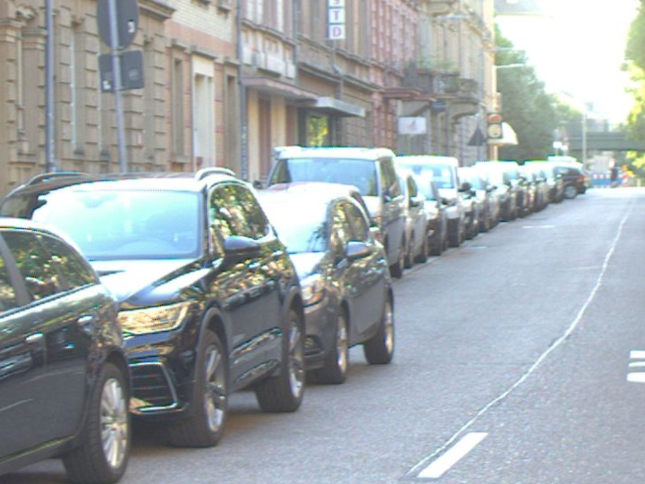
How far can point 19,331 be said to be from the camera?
1441 cm

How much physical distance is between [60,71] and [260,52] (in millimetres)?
22913

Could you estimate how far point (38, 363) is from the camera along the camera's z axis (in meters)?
14.7

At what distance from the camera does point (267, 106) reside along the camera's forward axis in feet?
227

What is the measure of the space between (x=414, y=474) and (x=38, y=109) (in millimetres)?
28272

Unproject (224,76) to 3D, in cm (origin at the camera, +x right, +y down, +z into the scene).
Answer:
(-205, -344, 6410)

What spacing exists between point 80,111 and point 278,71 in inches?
851

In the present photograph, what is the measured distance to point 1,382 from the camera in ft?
45.7

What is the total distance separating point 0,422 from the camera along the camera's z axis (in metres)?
14.0

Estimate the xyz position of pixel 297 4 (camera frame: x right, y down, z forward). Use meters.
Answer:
(-0.61, -5.78, 75.04)

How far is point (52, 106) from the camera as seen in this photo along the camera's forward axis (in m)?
46.0

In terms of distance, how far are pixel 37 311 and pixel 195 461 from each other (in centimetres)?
276

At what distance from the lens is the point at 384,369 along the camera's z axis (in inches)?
1015

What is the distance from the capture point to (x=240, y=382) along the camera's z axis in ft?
60.4

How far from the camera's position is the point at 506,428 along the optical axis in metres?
19.6

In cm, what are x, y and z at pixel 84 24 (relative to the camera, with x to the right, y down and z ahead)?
(-379, -344, 4874)

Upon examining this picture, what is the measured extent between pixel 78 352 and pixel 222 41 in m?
48.1

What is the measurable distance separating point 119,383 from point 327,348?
553 centimetres
